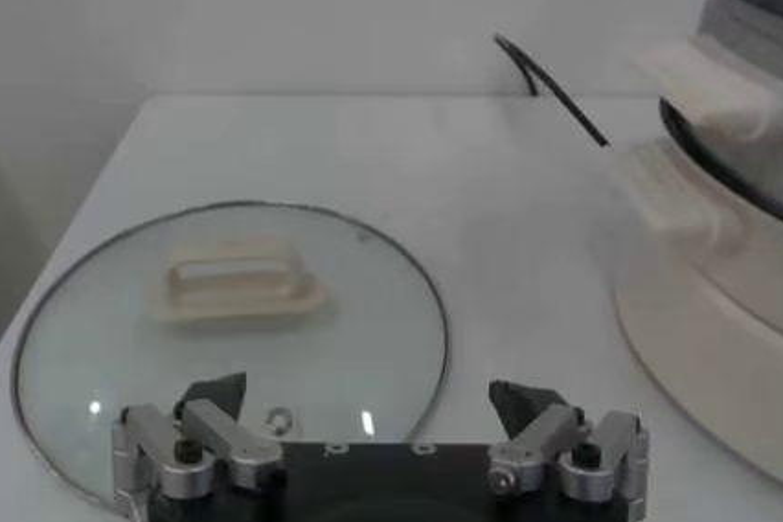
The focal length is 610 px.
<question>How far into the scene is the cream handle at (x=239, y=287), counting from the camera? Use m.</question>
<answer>~0.382 m.</answer>
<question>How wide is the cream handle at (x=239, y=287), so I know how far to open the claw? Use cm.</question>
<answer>~4.5 cm.</answer>
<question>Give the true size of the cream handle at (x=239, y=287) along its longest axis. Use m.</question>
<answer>~0.095 m.</answer>
